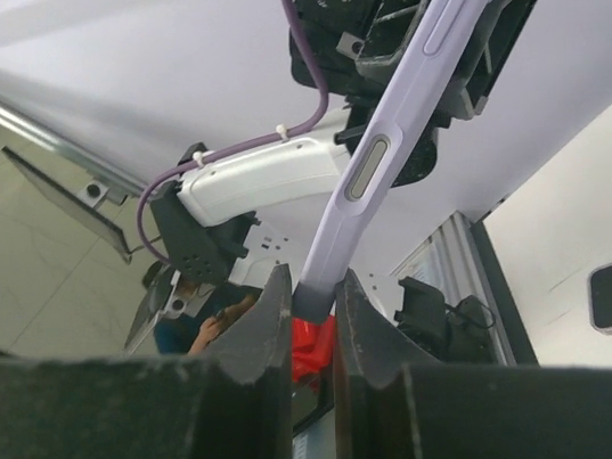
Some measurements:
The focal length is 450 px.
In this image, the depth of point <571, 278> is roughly 0.509 m.
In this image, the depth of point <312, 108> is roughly 0.726 m.
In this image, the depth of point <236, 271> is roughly 0.484 m.
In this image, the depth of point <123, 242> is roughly 0.770 m.
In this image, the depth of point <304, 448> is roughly 0.841 m.
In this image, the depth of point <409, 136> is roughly 0.117 m.
